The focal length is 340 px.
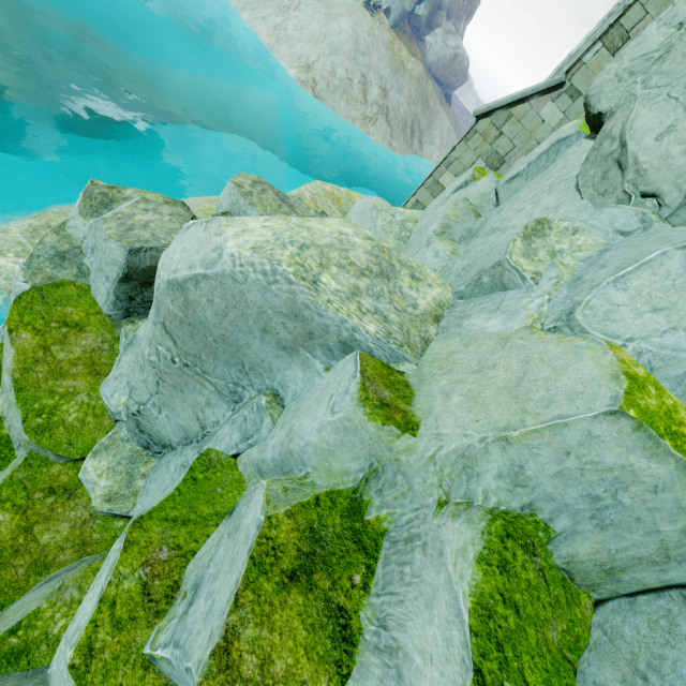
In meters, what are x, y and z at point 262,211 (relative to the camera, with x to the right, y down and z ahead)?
(-2.12, -3.44, 8.99)

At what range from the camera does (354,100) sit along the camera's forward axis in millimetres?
31172

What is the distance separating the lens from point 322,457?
2838mm

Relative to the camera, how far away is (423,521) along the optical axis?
2422mm

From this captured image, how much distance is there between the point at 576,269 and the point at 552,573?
269 centimetres

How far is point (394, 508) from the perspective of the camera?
8.64 ft

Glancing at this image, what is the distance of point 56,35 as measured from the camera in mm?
20812

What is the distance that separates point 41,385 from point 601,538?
295 inches

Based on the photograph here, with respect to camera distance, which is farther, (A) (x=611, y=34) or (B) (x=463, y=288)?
(A) (x=611, y=34)

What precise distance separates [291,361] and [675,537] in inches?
120

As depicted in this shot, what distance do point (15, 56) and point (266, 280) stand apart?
29.8 metres

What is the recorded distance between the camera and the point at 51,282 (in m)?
6.60

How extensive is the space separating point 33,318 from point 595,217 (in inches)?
337

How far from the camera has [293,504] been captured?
102 inches

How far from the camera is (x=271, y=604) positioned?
215 cm

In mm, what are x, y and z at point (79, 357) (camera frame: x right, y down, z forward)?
(-4669, 257, 6086)

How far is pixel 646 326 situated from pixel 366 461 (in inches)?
92.4

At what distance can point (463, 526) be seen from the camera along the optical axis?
7.20 ft

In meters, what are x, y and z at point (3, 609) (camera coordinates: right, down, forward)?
(-4.50, 3.53, 4.55)

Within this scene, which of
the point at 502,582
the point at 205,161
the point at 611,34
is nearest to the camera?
the point at 502,582

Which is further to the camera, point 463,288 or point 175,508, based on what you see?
point 463,288

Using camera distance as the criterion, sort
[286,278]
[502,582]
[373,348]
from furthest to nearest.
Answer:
1. [373,348]
2. [286,278]
3. [502,582]
